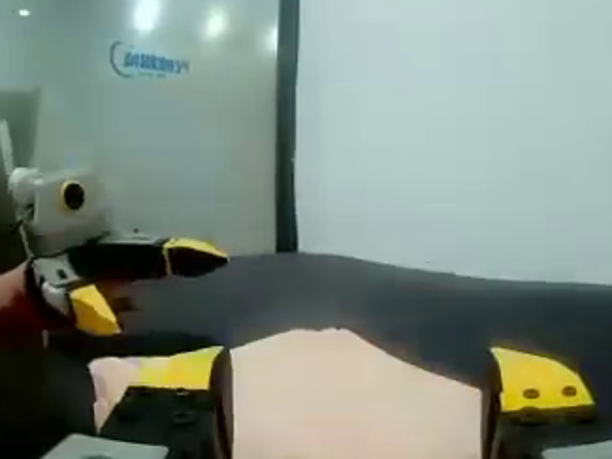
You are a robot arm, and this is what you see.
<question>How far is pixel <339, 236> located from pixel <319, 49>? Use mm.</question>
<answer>560 millimeters</answer>
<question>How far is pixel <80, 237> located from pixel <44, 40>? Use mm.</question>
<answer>901 millimeters</answer>
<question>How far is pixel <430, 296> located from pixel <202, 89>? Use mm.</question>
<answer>891 millimeters</answer>
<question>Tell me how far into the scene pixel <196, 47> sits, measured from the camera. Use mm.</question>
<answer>1080 millimeters</answer>
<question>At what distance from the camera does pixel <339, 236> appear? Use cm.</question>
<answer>108.0 centimeters</answer>
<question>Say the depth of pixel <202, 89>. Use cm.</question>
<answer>110.7 centimeters</answer>
